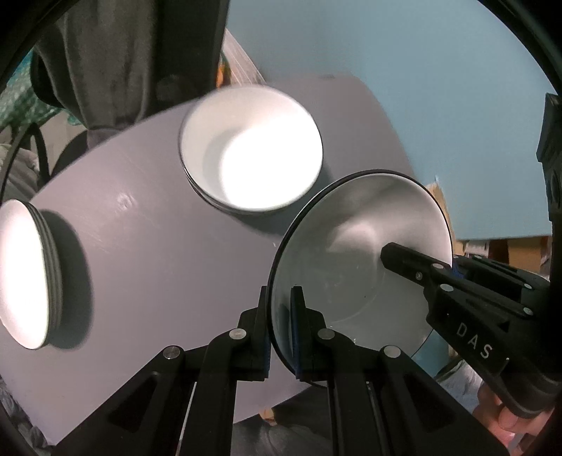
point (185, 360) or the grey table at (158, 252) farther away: The grey table at (158, 252).
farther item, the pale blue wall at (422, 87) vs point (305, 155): The pale blue wall at (422, 87).
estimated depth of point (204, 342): 194 millimeters.
